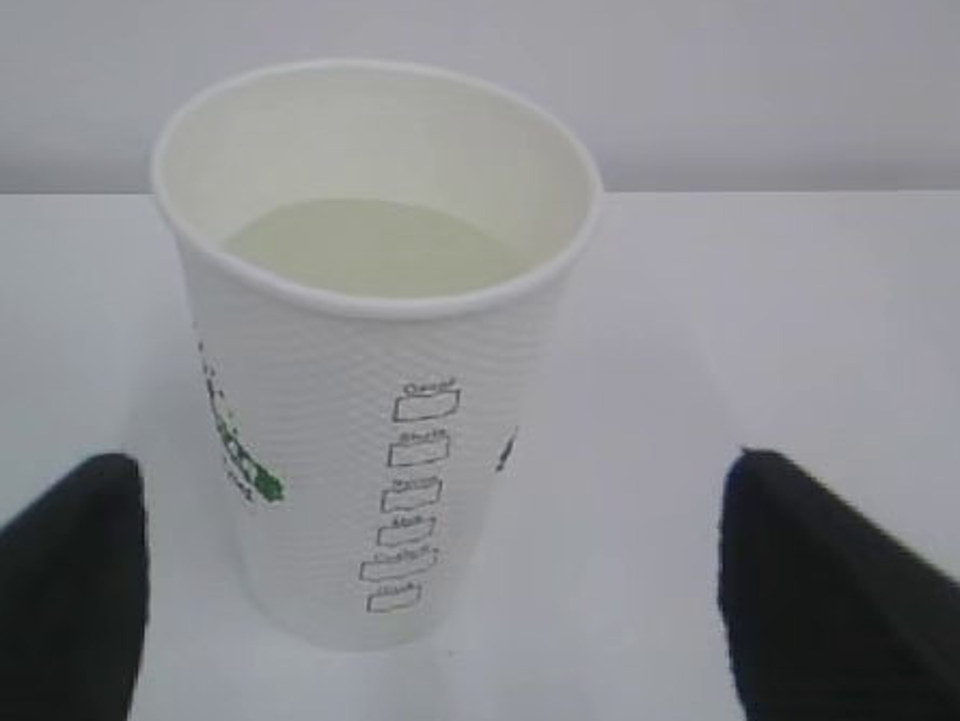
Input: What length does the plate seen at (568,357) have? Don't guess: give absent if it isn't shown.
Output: absent
